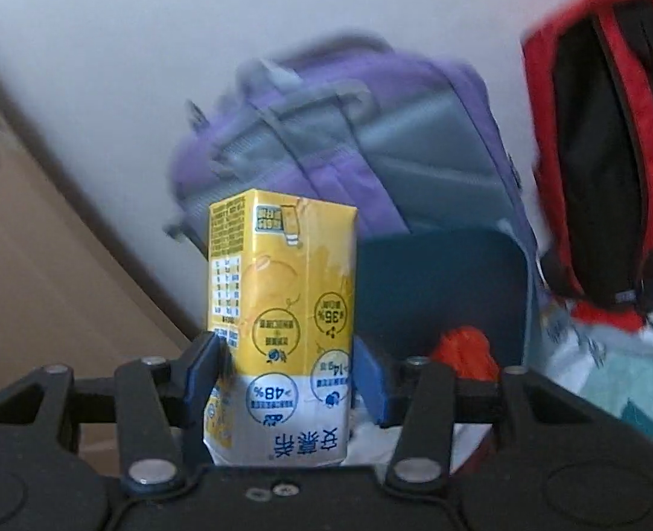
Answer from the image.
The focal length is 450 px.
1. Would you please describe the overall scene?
A black gripper with blue pads is positioned around a yellow and white drink carton, which appears upside down. Behind it are a dark blue-grey container, a purple and grey backpack, and a red and black bag against a pale wall. A brown surface is visible on the left, and some red material lies near the container.
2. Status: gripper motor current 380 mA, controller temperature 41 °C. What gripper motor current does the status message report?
380 mA
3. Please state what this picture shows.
The picture shows a robotic gripper around a yellow and white carton, with bags and a dark container in the background.
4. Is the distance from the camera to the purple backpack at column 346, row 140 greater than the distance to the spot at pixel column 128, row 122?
no
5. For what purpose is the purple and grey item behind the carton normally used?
Carrying belongings on one's back
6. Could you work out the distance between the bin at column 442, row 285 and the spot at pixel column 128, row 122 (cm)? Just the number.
50.7
